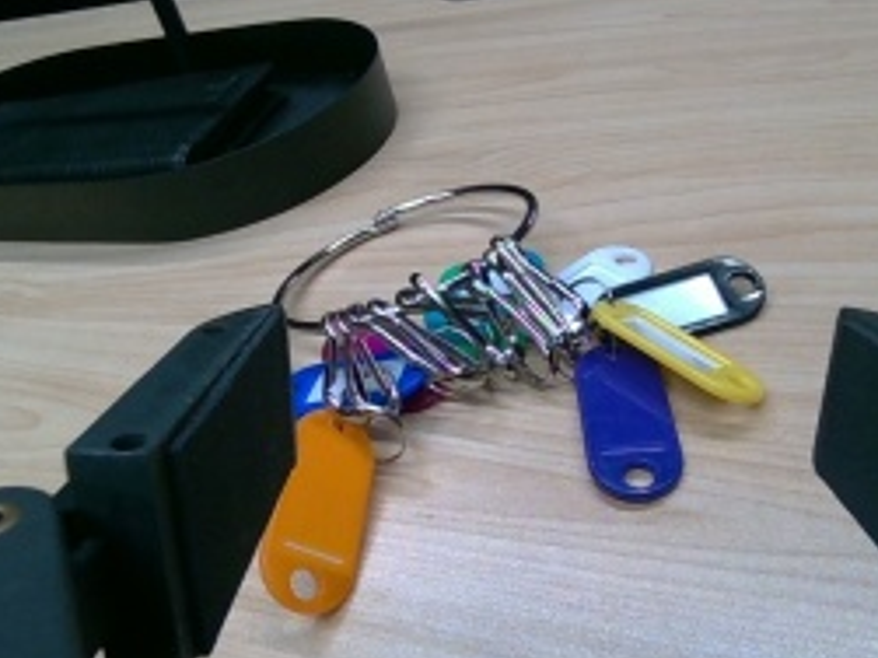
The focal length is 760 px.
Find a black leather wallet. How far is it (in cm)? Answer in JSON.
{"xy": [134, 127], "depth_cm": 35.4}
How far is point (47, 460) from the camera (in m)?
0.219
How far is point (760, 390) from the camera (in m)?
0.179
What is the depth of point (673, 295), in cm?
20.7
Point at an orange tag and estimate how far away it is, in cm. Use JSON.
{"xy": [316, 530], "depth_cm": 16.4}
